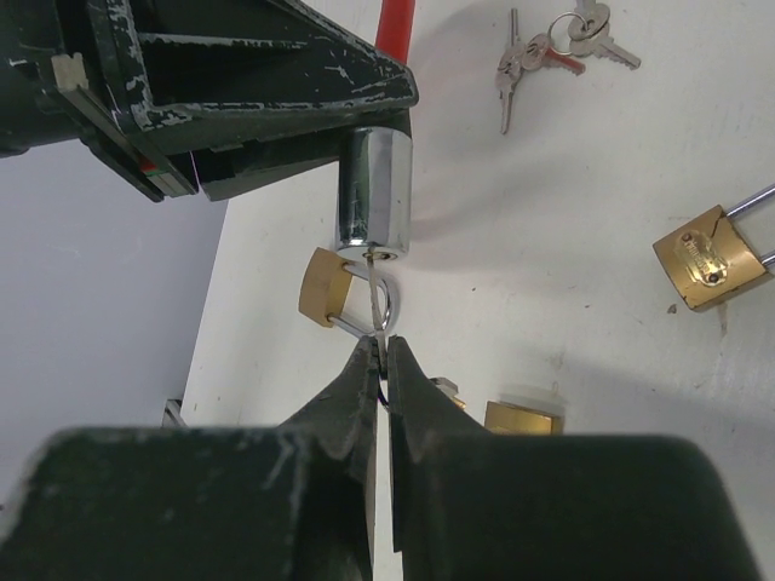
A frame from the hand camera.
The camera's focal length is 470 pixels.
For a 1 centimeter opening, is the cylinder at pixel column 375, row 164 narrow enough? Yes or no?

No.

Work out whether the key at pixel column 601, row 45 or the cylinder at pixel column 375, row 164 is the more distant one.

The key.

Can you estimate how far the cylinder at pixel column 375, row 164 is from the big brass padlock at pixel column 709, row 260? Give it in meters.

Around 0.120 meters.

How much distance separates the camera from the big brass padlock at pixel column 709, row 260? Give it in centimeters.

Around 16.3 centimeters.

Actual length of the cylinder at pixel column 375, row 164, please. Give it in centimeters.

Around 4.1 centimeters.

